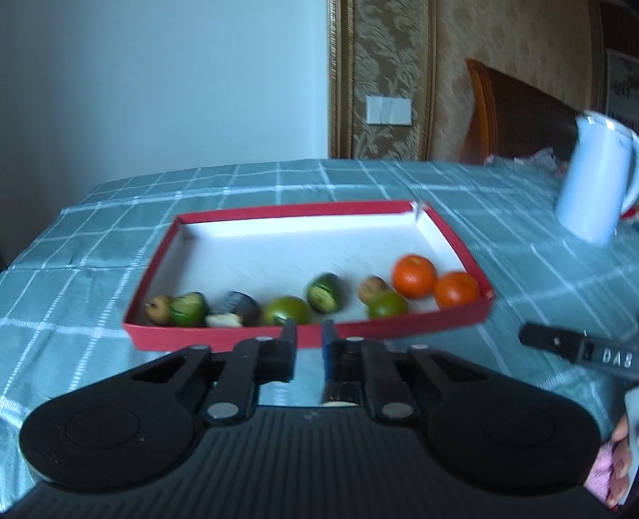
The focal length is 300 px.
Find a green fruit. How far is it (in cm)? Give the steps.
Location: (287, 307)
Edge pixels: (264, 311), (310, 309)
Apparent size = √((310 − 264)² + (311 − 309)²) = 46 px
Real size ≈ 3.5 cm
Depth = focal length × real size ÷ apparent size = 300 × 3.5 ÷ 46 = 22.8 cm
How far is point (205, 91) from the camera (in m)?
0.70
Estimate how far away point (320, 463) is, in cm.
4.5
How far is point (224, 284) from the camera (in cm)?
28.5
